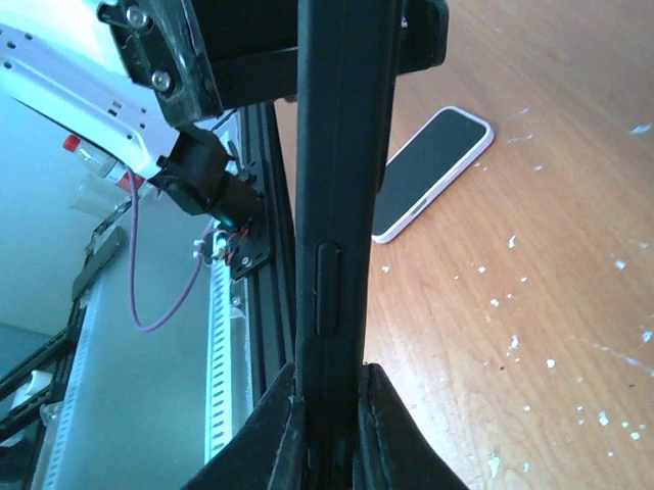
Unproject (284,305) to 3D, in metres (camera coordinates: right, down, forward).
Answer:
(-0.046, 0.069, 0.441)

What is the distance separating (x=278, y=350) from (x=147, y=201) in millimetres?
579

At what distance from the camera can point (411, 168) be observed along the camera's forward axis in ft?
1.309

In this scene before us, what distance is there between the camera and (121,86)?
40.1 centimetres

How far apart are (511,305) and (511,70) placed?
0.795ft

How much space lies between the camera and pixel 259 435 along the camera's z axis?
2.46 inches

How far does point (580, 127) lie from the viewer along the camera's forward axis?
0.321m

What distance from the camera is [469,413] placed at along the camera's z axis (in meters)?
0.279

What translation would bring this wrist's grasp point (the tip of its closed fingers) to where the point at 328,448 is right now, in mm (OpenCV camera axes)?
(-1, 3, -27)

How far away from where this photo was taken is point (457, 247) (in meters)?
0.343

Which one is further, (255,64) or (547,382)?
(547,382)

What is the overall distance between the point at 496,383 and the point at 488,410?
1.9cm

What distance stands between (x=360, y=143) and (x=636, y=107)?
13.71 inches

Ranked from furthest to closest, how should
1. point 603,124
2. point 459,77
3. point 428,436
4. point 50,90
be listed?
1. point 459,77
2. point 50,90
3. point 603,124
4. point 428,436

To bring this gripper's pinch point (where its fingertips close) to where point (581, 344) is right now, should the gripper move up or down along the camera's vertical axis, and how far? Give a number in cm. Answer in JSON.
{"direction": "down", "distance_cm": 3.3}

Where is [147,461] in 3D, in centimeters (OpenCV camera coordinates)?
(-21.2, 26.0, 46.9)

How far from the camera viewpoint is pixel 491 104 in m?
0.388

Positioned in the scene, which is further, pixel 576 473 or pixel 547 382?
pixel 547 382

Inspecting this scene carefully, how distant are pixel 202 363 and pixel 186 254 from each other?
8.24 inches

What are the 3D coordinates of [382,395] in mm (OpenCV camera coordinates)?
(10, 27, 70)

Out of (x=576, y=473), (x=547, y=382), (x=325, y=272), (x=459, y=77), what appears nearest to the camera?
(x=325, y=272)

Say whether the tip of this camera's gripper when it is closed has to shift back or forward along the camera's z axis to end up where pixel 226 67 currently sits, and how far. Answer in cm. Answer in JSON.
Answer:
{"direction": "forward", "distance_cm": 6.3}

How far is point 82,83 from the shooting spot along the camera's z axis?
376 mm

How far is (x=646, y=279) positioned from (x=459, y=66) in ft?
0.965

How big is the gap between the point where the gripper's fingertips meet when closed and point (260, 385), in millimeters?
342

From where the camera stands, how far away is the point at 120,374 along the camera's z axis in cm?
59.9

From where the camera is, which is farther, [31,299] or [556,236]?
[31,299]
